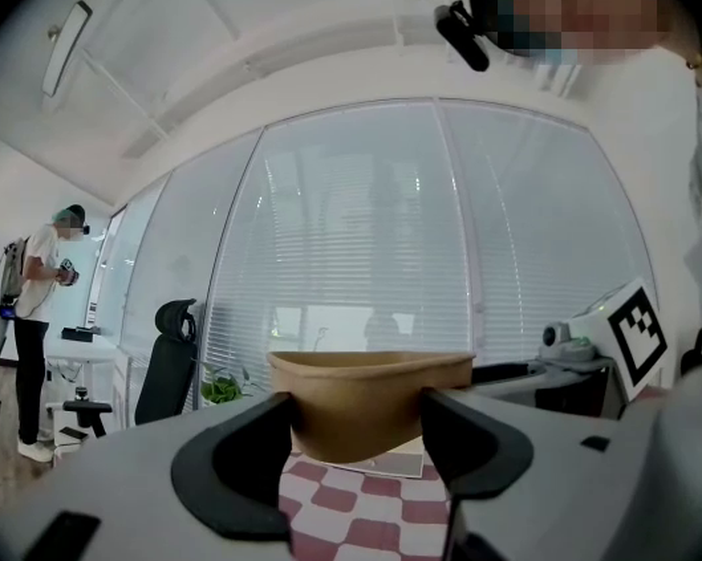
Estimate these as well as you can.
Is the separation between pixel (408, 145) and the camera under 170 cm? -> yes
Point to any container, then give the depth in cm. -> (370, 403), 7.7 cm
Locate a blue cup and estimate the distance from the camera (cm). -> no blue cup in view
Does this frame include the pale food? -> no
